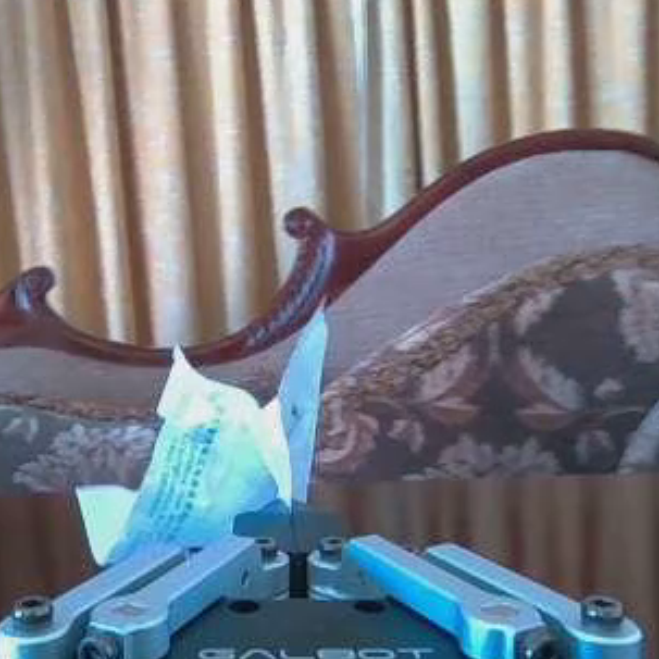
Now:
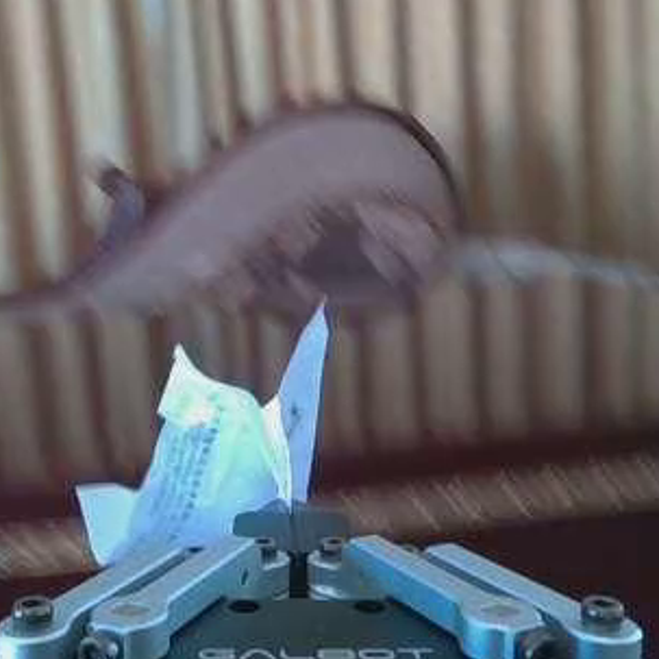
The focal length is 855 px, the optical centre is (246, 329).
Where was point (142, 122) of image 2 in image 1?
[340, 157]
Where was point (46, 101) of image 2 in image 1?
[236, 134]
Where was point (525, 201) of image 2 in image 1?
out of view
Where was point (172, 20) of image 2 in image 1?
[378, 42]
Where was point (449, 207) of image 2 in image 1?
out of view
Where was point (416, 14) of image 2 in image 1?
out of view
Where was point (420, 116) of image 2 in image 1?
out of view
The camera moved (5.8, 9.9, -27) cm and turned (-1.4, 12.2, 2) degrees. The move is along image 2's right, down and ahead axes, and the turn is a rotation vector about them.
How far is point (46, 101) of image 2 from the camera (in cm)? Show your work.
Same point in image 1: (236, 134)
Lens distortion: small
Corrected for the turn = (236, 134) rotated by (1.4, -12.2, -2) degrees = (43, 110)
Shift in y = 110 - 101 = 9 px, too small to triangulate
Estimated depth: about 239.6 cm
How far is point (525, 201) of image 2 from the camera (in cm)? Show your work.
Same point in image 1: out of view, so can't triangulate
Estimated depth: about 258.8 cm
